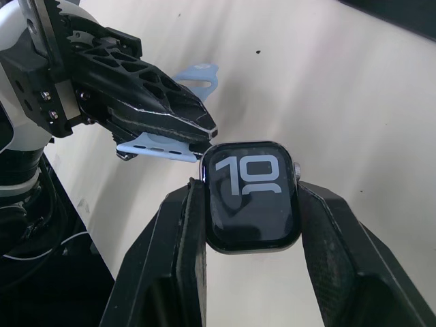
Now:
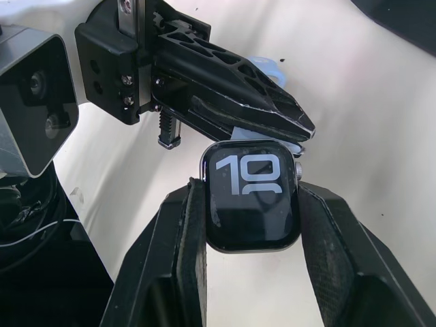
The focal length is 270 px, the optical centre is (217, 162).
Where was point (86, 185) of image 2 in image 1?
[87, 196]
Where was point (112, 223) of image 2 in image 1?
[109, 230]
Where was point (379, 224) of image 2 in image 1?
hidden
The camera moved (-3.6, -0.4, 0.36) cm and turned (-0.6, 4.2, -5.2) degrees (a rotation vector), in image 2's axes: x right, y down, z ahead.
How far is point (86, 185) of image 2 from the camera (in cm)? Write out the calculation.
In image 1: (87, 196)
Lens distortion: small
With the camera's turn undone = (87, 196) rotated by (0.6, -4.2, 5.2) degrees = (59, 181)
Shift in x = 59 - 86 = -27 px
Pixels from centre = 59 - 217 = -158 px
Depth = (focal length * move right - pixels from centre * move ahead) / shift = (270 * (-3.6) - (-158) * 0.36) / (-27) = (-972 - (-56.88)) / (-27) = -915.12 / (-27) = 33.9 cm
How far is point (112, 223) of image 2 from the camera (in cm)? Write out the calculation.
In image 1: (109, 230)
Lens distortion: small
With the camera's turn undone = (109, 230) rotated by (0.6, -4.2, 5.2) degrees = (80, 218)
Shift in x = 80 - 112 = -32 px
Pixels from centre = 80 - 217 = -137 px
Depth = (focal length * move right - pixels from centre * move ahead) / shift = (270 * (-3.6) - (-137) * 0.36) / (-32) = (-972 - (-49.32)) / (-32) = -922.68 / (-32) = 28.8 cm
